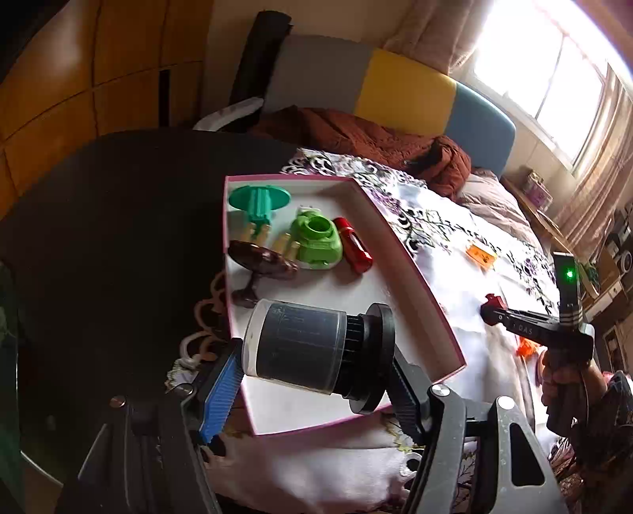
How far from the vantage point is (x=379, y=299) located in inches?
9.60

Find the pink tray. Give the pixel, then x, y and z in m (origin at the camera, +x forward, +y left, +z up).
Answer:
(411,273), at (0.250, -0.110, 0.004)

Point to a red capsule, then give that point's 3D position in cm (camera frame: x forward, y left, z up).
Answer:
(353, 245), at (25.6, -4.6, 3.3)

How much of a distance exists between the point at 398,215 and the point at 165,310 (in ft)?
1.170

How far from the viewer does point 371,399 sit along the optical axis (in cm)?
8.9

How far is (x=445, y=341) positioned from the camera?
8.02 inches

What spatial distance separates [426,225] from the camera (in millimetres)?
370

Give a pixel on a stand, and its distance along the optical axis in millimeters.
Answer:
(261, 262), 180 millimeters

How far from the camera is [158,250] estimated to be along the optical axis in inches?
9.10

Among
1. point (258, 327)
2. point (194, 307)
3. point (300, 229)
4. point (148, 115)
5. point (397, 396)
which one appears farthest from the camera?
point (148, 115)

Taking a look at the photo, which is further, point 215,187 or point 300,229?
point 215,187

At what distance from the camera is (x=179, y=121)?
36.60 inches

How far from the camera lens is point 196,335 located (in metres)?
0.184

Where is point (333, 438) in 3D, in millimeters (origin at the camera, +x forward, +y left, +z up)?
(153, -17, -122)

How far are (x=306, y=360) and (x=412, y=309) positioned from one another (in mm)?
184

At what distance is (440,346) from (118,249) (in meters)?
0.369

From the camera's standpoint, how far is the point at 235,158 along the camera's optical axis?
388 mm

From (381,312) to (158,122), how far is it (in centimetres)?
127.0

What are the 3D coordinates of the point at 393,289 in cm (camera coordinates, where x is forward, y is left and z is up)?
(25.6, -9.0, -1.4)

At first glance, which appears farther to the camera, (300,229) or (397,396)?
(300,229)
